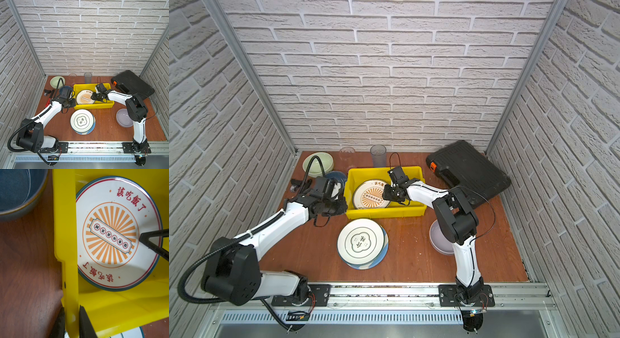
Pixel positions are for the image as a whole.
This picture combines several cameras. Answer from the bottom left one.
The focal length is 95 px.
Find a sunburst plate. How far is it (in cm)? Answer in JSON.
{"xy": [115, 233], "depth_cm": 20.4}
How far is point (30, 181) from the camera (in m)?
0.159
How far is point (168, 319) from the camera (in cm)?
28.0
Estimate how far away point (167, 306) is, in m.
0.133
